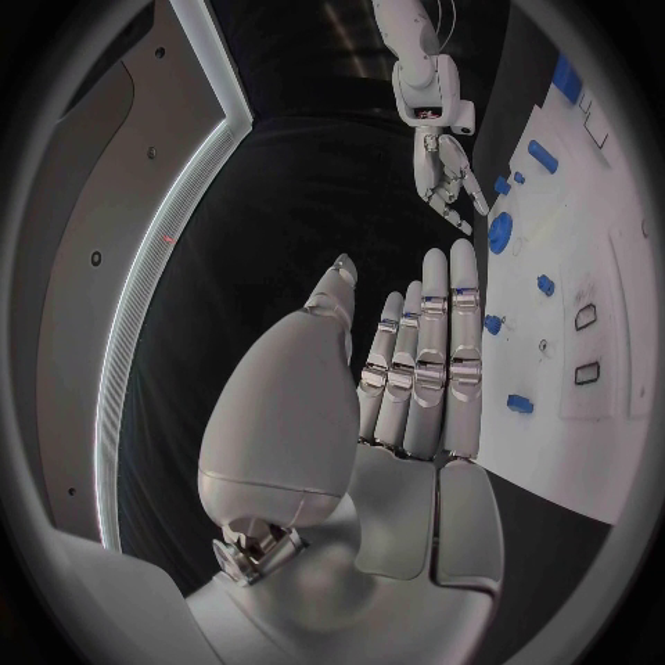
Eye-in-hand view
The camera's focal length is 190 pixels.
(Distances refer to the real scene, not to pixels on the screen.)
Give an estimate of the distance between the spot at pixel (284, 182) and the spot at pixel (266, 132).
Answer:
Close to 58.7 centimeters.
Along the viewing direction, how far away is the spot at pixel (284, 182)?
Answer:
Roughly 77.9 centimeters.
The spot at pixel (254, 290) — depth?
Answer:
About 67.5 centimeters from the camera.
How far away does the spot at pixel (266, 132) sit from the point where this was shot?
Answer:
Its depth is about 94.9 centimeters.
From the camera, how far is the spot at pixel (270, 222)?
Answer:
Around 73.6 centimeters.
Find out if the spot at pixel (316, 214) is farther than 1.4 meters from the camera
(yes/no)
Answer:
no
